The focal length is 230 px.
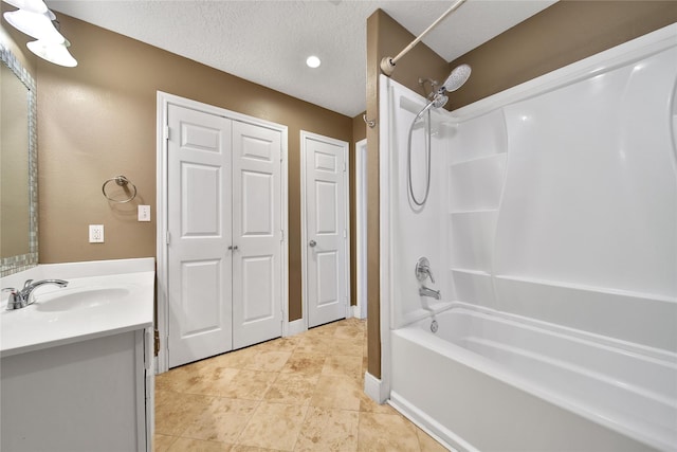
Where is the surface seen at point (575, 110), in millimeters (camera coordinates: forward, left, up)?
(1370, -1392, 676)

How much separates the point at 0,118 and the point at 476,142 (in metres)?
2.73

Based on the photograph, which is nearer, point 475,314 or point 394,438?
point 394,438

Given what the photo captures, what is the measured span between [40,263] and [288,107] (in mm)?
2140

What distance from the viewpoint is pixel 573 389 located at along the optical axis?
1.29 m

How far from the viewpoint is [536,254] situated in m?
1.50

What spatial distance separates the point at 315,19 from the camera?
1525 mm

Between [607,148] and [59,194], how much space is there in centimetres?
319

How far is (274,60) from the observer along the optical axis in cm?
189

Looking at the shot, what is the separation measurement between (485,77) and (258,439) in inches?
109

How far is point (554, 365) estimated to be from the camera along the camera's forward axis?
1.36 metres

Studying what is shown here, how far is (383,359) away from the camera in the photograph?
4.75ft

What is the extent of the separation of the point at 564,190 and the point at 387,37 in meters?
1.44

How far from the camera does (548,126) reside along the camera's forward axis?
1.46 m

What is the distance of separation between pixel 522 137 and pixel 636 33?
0.63m

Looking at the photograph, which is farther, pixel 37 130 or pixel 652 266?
pixel 37 130

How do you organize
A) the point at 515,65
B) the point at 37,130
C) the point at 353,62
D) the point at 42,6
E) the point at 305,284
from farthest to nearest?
the point at 305,284
the point at 353,62
the point at 515,65
the point at 37,130
the point at 42,6

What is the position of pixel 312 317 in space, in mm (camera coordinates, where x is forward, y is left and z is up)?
(2506, 278, -976)

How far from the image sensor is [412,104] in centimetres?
160

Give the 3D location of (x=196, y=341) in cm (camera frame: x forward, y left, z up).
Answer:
(185, 113, -91)

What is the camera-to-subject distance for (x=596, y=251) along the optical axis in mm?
1307

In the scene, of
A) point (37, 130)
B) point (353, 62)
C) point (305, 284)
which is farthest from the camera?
point (305, 284)

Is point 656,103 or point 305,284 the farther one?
point 305,284
